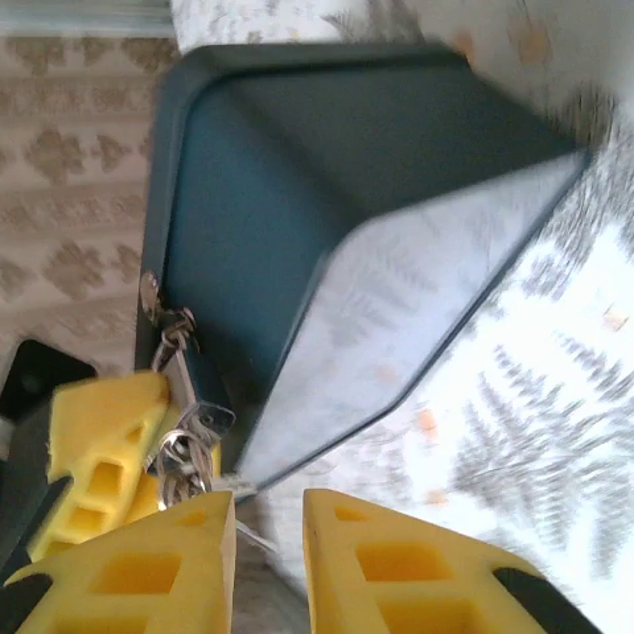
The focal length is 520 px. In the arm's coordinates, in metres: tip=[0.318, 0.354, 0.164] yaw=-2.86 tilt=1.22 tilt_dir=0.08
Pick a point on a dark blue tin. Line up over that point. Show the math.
Dark blue tin: pixel (272, 198)
Spot straight below the gripper: right of the image
Offset right in the image ≈ -0.040 m
Offset up in the image ≈ 0.054 m
Image right, in the arm's axes = (cos(yaw), sin(yaw)) = (cos(-2.86), sin(-2.86)) = (-0.961, -0.278)
Image up, in the arm's axes = (-sin(yaw), cos(yaw)) = (0.278, -0.961)
Move = offset right × image right + offset up × image up = -0.040 × (-0.961, -0.278) + 0.054 × (0.278, -0.961) = (0.053, -0.041) m
New position = tip + move = (0.318, 0.354) + (0.053, -0.041) = (0.371, 0.313) m
Distance to move = √(0.053² + (-0.041)²) = 0.067 m
Already lined up (within 0.02 m)? 0.067 ≥ 0.02, so no
